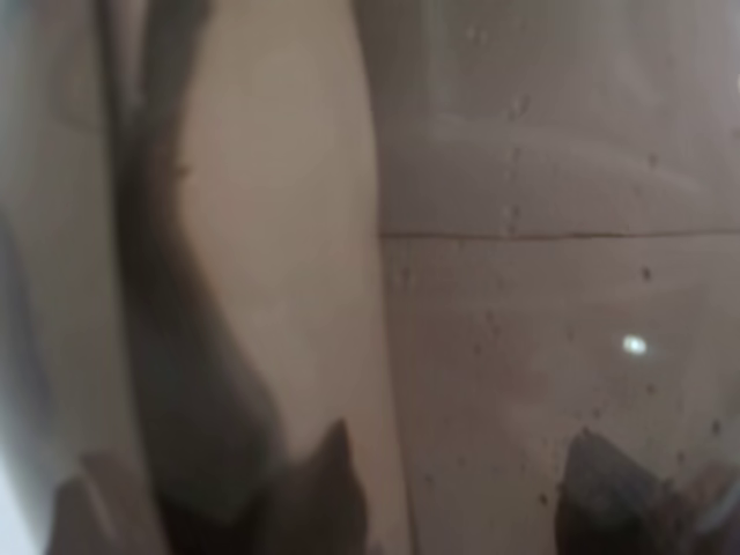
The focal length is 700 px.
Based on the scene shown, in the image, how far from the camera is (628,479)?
97mm

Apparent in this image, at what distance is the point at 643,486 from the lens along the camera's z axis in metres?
0.095

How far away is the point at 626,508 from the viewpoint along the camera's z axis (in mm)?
93

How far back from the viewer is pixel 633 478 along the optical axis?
0.097m
